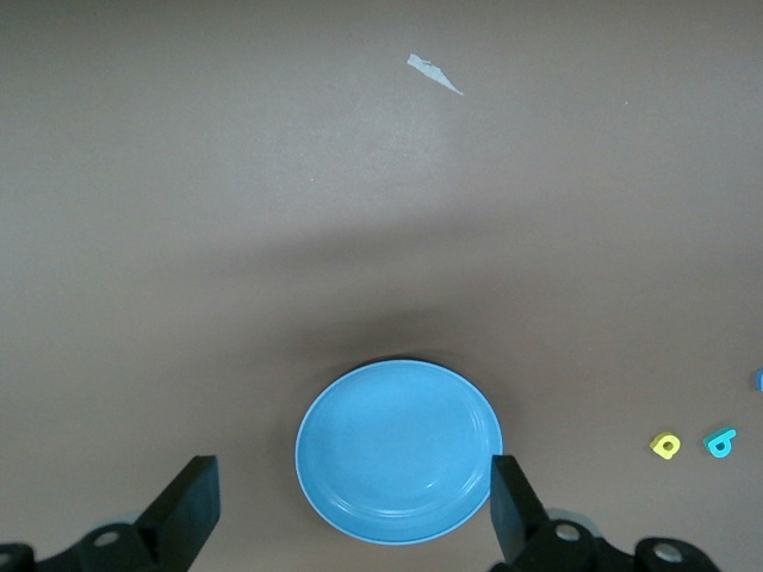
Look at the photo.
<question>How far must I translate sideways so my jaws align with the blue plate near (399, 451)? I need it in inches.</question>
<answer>right 1.0 inches</answer>
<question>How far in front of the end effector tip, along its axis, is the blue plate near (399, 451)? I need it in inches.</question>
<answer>approximately 11.2 inches</answer>
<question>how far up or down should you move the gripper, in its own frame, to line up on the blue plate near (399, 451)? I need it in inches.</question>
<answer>down 4.8 inches</answer>
